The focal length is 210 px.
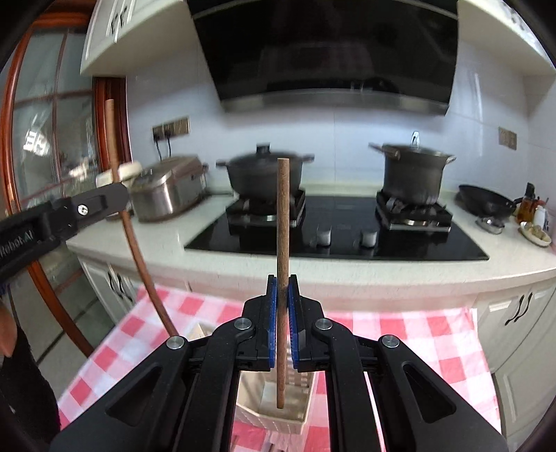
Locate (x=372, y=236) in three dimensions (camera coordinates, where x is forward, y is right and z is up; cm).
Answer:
(43.6, 20.2, -1.4)

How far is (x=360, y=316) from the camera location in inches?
15.52

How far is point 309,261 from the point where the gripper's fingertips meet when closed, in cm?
31.2

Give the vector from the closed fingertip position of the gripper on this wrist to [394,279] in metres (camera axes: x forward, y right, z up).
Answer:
(0.222, 0.213, -0.055)

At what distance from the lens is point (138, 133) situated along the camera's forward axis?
0.966m

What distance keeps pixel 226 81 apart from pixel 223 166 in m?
0.355

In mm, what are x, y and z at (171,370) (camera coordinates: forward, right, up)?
(50, -33, -43)

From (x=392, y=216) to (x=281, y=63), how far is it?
23.73 inches

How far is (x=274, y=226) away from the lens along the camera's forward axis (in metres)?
0.590

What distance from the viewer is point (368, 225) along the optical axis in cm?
55.6

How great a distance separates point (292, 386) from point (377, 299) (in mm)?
234

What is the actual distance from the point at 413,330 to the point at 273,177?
49.4 centimetres

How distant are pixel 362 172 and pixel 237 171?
0.542m

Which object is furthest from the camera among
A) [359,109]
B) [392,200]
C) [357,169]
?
[357,169]

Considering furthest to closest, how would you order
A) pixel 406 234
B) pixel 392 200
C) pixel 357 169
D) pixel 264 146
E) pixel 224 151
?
pixel 224 151, pixel 357 169, pixel 264 146, pixel 392 200, pixel 406 234

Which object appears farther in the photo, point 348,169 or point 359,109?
point 348,169

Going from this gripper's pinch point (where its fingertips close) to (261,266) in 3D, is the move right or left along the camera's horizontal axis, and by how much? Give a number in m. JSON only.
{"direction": "left", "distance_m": 0.036}

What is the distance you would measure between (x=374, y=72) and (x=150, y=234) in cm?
92.7

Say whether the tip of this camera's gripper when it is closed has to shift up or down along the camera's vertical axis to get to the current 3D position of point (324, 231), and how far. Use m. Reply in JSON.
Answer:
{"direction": "up", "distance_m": 0.033}

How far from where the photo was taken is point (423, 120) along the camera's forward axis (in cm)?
66.4

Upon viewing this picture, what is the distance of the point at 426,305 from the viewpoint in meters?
0.358

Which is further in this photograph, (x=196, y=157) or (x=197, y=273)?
(x=196, y=157)

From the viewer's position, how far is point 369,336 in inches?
13.64

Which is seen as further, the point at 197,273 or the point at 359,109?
the point at 359,109

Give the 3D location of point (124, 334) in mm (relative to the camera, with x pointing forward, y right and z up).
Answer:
(356, -356, -240)

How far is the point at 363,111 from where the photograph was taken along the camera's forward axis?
28.39 inches

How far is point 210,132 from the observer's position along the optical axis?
891 millimetres
